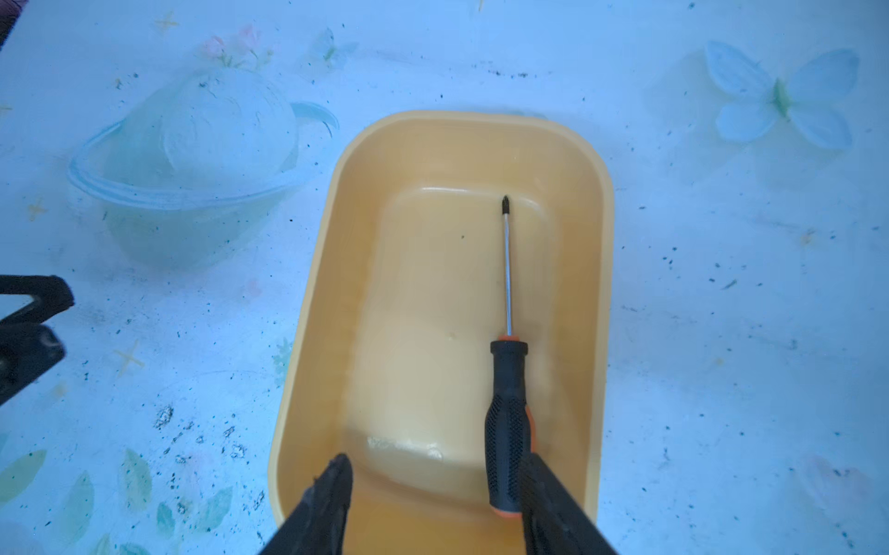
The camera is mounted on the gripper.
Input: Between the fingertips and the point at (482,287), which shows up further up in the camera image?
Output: The point at (482,287).
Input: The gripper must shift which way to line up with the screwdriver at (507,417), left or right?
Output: Right.
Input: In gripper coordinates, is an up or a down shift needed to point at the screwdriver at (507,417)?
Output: Down.
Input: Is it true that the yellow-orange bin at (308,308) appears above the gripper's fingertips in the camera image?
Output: Yes.
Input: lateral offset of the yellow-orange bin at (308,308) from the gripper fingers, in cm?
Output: 7.4 cm to the left.
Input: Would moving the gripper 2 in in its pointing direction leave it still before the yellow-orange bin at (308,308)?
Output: Yes.
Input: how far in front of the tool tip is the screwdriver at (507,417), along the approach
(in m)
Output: 0.079 m.
